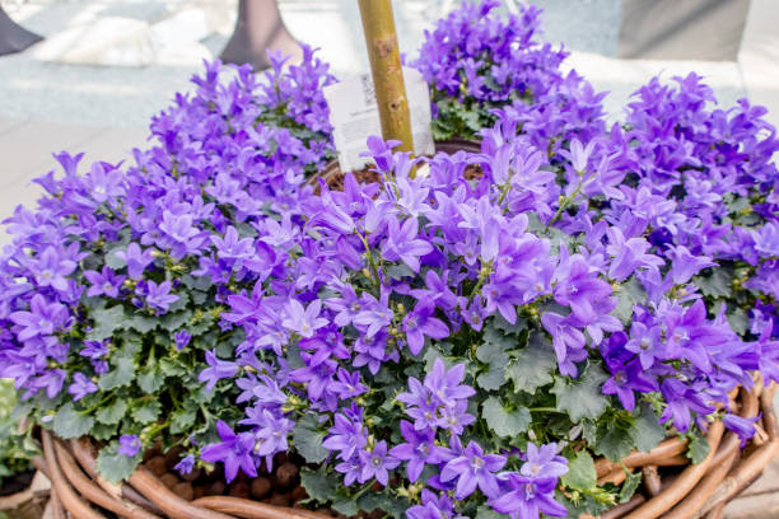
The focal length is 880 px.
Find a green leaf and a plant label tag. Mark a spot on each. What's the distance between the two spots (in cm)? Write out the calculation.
Green leaf: at (532, 364), depth ≈ 41.0 cm
Plant label tag: at (367, 117), depth ≈ 64.1 cm
Difference across the image ≈ 17.4 cm
Depth difference = 64.1 - 41.0 = 23.1 cm
Total distance = sqrt(difference across the image^2 + depth difference^2) = sqrt(17.4^2 + 23.1^2) = 28.9 cm
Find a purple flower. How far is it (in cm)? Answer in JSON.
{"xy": [439, 400], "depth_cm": 40.4}
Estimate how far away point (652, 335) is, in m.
0.406
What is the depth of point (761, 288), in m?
0.524
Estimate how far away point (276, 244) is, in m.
0.461
